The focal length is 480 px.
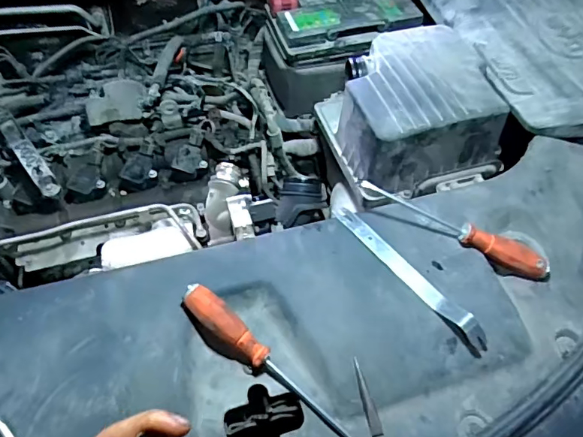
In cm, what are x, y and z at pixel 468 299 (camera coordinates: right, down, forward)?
(20.8, 9.5, 57.0)

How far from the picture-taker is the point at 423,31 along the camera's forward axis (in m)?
0.820

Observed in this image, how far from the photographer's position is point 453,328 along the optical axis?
0.550m

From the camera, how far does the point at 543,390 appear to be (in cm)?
54.3

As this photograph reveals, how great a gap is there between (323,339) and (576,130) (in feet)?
1.614

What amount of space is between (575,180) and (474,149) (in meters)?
0.145

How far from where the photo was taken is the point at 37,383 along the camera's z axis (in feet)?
1.599

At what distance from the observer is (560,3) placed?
0.805m

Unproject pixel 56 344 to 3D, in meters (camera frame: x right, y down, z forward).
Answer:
(-0.250, 0.134, 0.510)

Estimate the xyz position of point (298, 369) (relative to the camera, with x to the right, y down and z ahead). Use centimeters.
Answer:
(0.8, 16.5, 52.9)

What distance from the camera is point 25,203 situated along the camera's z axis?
2.583 feet

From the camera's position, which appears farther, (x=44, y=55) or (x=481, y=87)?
(x=44, y=55)

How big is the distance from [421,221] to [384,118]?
0.162 m

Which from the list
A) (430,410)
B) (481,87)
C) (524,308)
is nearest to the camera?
(430,410)

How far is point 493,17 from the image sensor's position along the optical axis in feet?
2.729

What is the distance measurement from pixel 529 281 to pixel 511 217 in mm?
89

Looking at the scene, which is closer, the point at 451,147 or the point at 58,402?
the point at 58,402

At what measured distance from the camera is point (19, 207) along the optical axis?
0.797 m

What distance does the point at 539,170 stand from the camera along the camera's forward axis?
694mm

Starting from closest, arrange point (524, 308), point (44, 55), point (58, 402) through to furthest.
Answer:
point (58, 402)
point (524, 308)
point (44, 55)

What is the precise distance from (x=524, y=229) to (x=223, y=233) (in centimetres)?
43.0

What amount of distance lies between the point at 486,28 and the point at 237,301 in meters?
0.635
